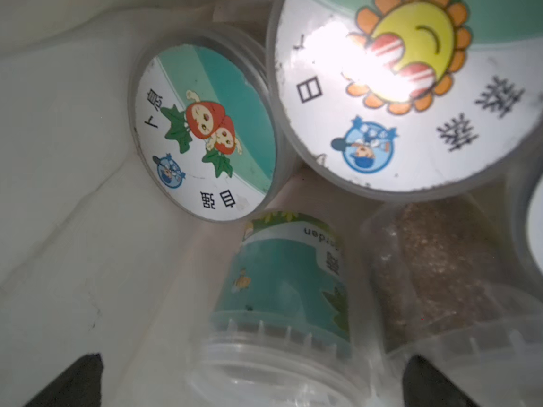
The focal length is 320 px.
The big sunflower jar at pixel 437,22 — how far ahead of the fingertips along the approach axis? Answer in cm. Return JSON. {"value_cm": 3.1}
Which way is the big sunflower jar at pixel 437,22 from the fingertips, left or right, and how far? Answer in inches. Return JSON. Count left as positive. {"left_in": -1.8}
